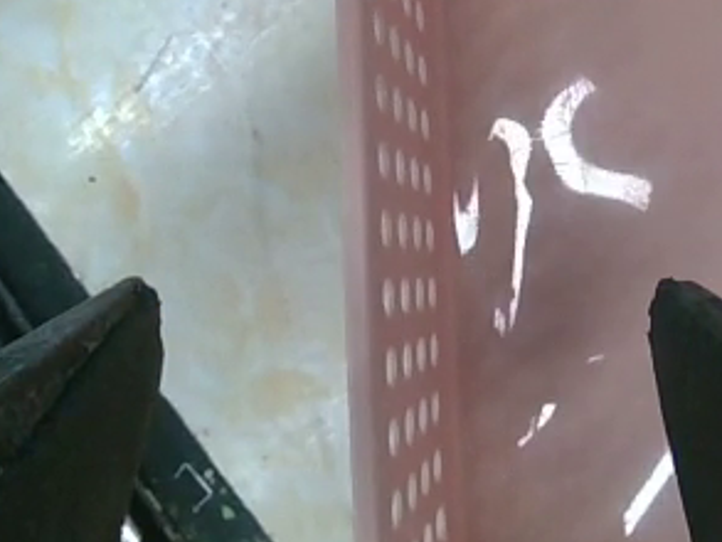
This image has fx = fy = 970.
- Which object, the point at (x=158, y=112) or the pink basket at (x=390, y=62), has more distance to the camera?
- the point at (x=158, y=112)
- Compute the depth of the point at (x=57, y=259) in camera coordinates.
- around 30.4 centimeters
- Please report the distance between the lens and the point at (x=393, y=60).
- around 22.1 centimeters
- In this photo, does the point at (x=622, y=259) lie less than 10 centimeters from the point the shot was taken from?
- no
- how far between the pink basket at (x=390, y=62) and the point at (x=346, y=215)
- around 4.5 centimeters
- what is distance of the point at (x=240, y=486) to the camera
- around 29.0 centimeters
